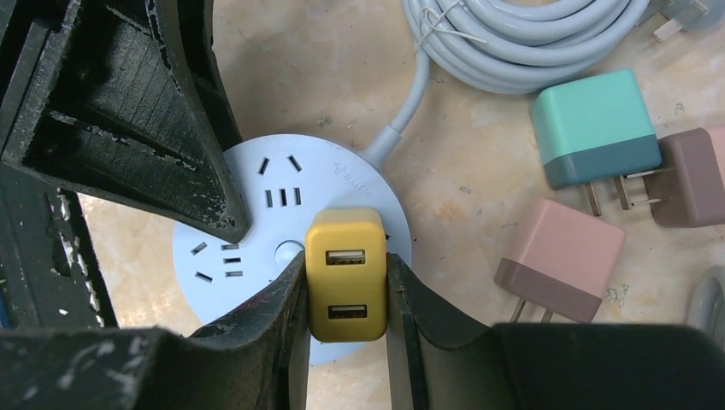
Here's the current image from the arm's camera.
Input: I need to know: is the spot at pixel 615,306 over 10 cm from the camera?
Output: yes
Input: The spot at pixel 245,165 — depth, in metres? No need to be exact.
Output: Around 0.16 m.
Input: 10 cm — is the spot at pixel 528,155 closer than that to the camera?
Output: no
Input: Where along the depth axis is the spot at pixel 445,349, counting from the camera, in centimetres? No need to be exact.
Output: 3 cm from the camera.
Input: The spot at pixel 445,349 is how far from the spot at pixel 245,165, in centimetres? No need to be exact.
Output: Around 14 cm.
